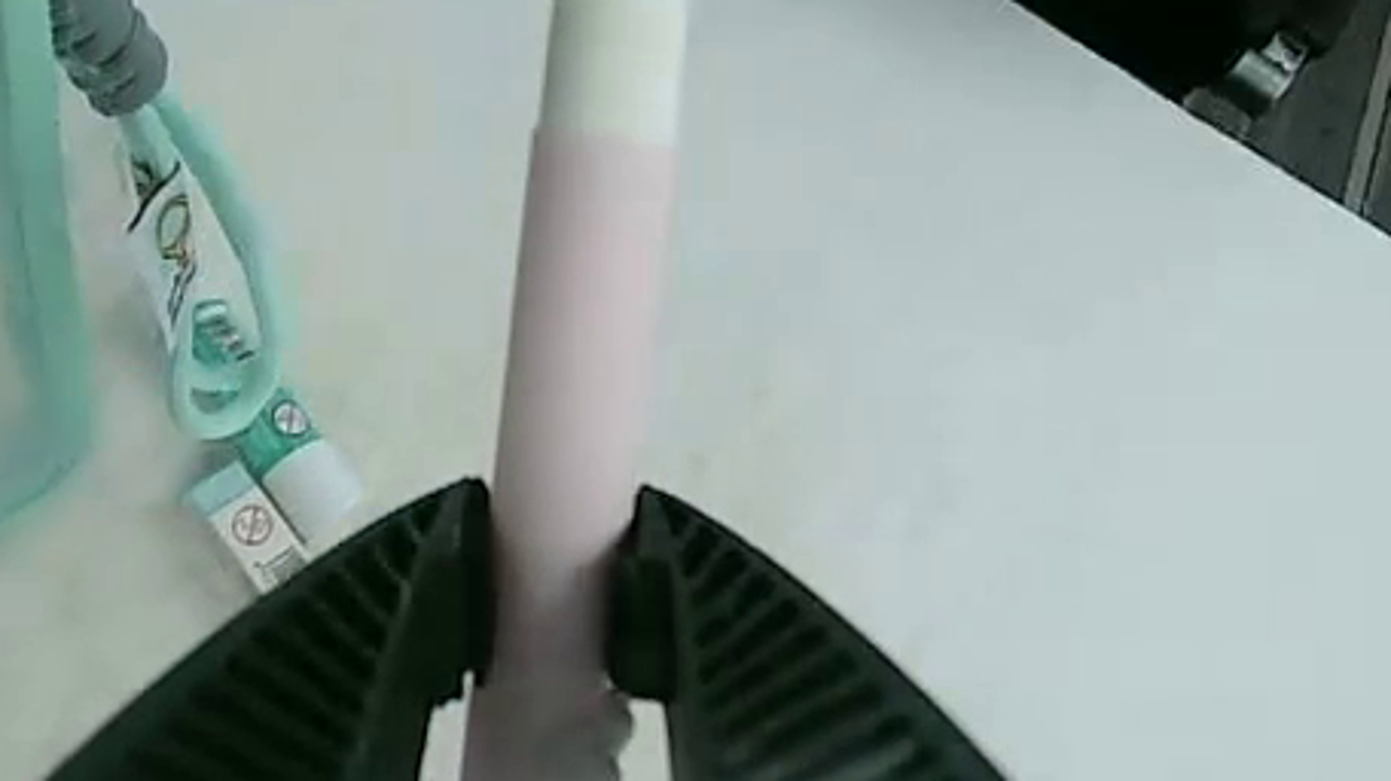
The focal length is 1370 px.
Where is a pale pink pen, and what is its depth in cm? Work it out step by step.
Location: (584, 361)
Edges: (493, 479), (635, 494)
Size in the image = sqrt((635 - 493)^2 + (494 - 479)^2) = 143 px
Real size ≈ 1.3 cm
Distance = focal length * real size / size in the image = 1370 * 1.3 / 143 = 12.5 cm
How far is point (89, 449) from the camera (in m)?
0.36
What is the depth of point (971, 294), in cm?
44.6
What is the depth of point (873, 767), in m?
0.09
